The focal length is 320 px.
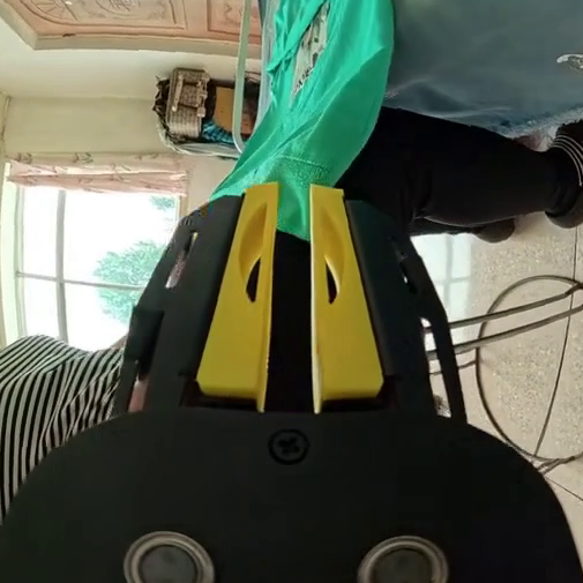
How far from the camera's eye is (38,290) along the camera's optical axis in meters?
3.745

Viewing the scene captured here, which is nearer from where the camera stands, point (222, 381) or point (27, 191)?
point (222, 381)

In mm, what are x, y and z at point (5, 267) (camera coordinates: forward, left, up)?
(3417, 3896, 33)

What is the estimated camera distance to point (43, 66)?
2.108 m

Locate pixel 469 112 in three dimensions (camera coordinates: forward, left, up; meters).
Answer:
(0.403, -0.285, 0.260)

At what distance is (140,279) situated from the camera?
12.731 feet

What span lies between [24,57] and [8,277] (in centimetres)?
295.2

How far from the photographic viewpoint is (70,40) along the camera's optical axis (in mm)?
1845

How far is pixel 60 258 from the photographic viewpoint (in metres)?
3.675

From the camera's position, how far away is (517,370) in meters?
0.816

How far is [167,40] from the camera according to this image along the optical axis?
2.070 metres

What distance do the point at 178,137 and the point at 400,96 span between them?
9.938 ft

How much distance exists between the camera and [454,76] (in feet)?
0.980

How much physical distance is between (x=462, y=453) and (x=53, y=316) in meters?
5.114

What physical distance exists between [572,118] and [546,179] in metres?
0.115

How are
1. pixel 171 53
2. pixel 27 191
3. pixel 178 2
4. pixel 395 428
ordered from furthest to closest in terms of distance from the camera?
1. pixel 27 191
2. pixel 171 53
3. pixel 178 2
4. pixel 395 428

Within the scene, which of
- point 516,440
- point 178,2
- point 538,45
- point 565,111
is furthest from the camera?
point 178,2

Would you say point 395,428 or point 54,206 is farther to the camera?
point 54,206

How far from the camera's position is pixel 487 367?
932mm

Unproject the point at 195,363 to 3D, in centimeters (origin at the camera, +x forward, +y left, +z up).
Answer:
(7.0, 2.1, -1.6)

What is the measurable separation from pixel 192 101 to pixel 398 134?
9.381ft

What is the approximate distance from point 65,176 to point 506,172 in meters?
4.307

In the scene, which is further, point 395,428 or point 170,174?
point 170,174
